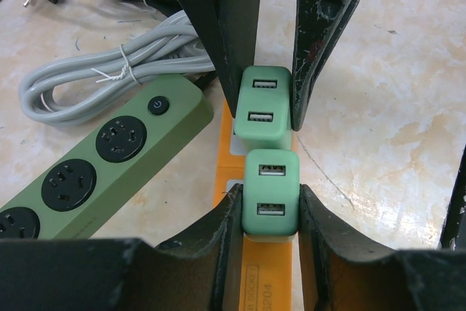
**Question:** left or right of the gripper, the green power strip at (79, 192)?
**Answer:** left

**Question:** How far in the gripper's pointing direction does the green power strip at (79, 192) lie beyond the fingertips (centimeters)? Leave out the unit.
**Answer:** 1.7

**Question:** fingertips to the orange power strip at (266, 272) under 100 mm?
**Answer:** Yep

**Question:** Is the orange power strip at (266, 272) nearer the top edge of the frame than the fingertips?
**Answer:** Nope

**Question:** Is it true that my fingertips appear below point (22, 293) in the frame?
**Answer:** Nope

